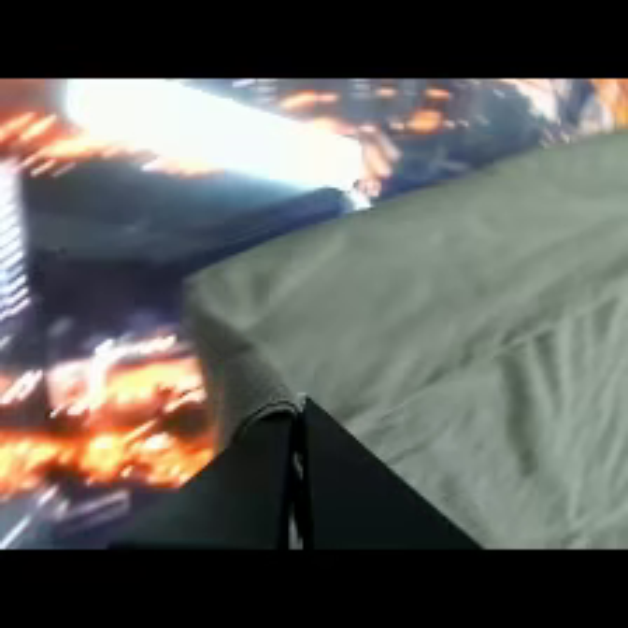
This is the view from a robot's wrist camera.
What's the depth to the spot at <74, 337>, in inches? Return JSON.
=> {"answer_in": 9.1}
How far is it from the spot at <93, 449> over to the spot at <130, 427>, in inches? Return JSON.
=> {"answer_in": 0.6}
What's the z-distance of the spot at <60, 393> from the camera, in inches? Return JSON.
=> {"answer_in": 9.2}
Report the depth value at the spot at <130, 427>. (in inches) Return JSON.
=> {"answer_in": 9.7}
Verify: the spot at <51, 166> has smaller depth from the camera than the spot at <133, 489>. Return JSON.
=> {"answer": true}
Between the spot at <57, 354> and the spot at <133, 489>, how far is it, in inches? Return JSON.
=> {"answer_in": 2.4}
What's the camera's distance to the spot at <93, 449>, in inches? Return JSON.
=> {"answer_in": 9.5}
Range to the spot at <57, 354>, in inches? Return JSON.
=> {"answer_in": 9.0}
